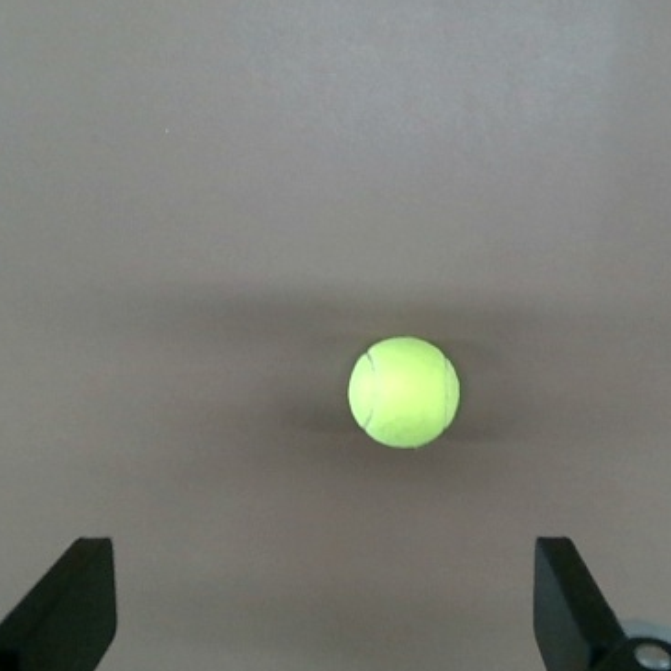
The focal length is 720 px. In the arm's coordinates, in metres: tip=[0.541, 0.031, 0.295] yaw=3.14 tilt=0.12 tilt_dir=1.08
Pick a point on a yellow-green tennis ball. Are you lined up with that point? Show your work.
Yellow-green tennis ball: at (405, 383)
Going straight down, the gripper lands at: (381, 289)
Offset right in the picture ≈ 0.016 m
Offset up in the picture ≈ -0.045 m
Picture right, in the arm's axes = (cos(yaw), sin(yaw)) = (cos(3.14), sin(3.14)) = (-1.000, 0.002)
Picture up, in the arm's axes = (-sin(yaw), cos(yaw)) = (-0.002, -1.000)
Move = offset right * picture right + offset up * picture up = 0.016 * (-1.000, 0.002) + (-0.045) * (-0.002, -1.000) = (-0.016, 0.045) m
Target = tip + move = (0.541, 0.031) + (-0.016, 0.045) = (0.525, 0.076) m
Distance to move = sqrt((-0.016)^2 + 0.045^2) = 0.048 m
Lined up (within 0.02 m)? 0.048 >= 0.02, so no
